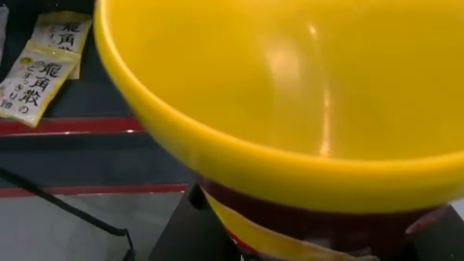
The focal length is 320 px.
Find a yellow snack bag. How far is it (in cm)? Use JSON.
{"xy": [20, 98], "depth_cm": 68.1}
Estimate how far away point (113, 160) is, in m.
1.055
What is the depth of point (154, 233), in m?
1.061
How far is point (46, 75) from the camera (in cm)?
70.6
